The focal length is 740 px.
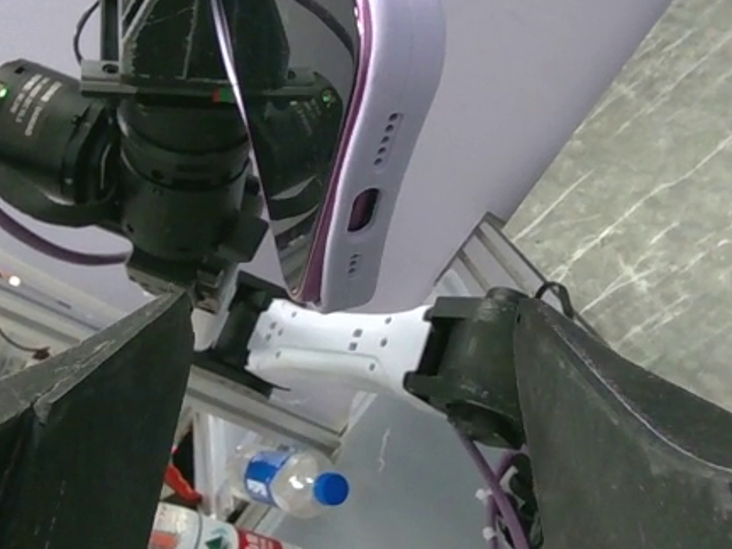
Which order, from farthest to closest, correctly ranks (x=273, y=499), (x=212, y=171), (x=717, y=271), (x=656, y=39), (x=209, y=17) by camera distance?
(x=273, y=499)
(x=656, y=39)
(x=717, y=271)
(x=212, y=171)
(x=209, y=17)

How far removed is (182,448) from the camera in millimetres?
1264

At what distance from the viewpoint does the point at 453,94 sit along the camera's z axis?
27.75 inches

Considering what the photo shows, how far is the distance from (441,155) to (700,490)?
2.253 feet

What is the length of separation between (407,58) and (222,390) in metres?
0.694

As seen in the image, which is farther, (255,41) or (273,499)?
(273,499)

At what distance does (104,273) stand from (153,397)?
2.077ft

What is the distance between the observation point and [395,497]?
678 mm

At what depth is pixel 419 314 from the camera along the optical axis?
49.0cm

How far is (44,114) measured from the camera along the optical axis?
0.316 m

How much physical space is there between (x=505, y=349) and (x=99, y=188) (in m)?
0.242

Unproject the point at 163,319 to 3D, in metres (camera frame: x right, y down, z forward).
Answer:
(-0.036, 0.008, 0.132)

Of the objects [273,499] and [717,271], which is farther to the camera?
[273,499]

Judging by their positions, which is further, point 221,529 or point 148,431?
point 221,529

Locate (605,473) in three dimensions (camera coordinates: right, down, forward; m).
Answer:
(0.028, 0.023, 0.088)

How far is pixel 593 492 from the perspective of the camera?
0.305 ft

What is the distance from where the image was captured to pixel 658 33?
2.194ft

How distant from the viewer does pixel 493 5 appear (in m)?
0.670

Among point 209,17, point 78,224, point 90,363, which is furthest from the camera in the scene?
point 78,224

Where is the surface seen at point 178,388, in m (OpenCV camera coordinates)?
(-0.036, 0.021, 0.142)

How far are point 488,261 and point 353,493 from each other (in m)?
0.265

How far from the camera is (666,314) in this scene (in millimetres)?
516

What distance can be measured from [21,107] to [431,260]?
52.5 centimetres
